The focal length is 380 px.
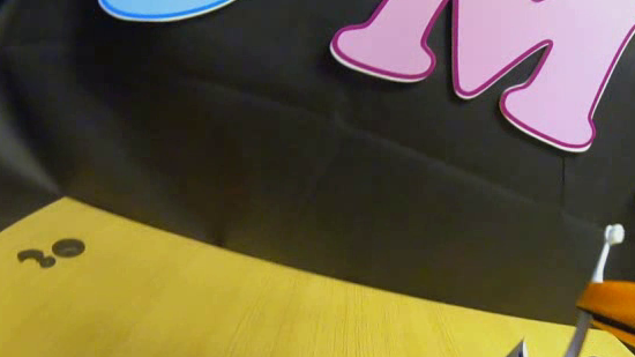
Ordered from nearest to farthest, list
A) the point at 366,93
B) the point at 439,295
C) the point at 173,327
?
the point at 173,327 → the point at 366,93 → the point at 439,295

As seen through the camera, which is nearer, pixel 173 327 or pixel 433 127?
pixel 173 327

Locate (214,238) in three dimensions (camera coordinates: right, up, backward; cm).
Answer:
(-16.7, -9.6, -56.6)

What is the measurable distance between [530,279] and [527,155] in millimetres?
243

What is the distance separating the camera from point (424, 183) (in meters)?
0.462

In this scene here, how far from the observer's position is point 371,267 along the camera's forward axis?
0.536 meters

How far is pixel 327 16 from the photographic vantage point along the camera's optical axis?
0.397 m

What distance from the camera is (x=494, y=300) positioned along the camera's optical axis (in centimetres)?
52.4

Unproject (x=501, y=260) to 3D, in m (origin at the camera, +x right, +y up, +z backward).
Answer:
(0.273, -0.138, -0.489)

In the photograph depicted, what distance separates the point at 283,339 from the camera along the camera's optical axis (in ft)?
1.307

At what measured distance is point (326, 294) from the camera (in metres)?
0.521

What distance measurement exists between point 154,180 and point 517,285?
60.6cm

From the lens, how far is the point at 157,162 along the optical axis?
511mm

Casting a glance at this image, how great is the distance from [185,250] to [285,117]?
0.889 feet

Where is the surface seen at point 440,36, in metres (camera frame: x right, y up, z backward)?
(0.124, 0.193, -0.389)

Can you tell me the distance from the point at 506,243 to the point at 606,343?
371 mm

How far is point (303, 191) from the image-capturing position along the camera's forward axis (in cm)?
49.9

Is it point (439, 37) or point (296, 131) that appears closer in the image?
point (439, 37)

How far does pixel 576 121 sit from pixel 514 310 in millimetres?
380

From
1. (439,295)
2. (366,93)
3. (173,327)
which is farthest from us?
(439,295)

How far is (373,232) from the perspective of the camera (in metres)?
0.509

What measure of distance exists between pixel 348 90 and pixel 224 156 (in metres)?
0.186

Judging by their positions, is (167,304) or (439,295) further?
(439,295)
